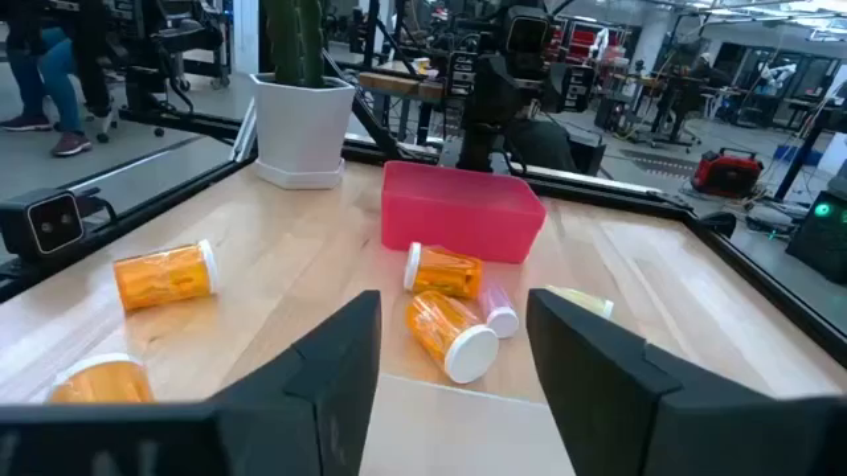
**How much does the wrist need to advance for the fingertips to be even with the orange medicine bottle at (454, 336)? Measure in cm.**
Close to 15.9 cm.

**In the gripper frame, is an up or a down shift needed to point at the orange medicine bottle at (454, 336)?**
Move down.

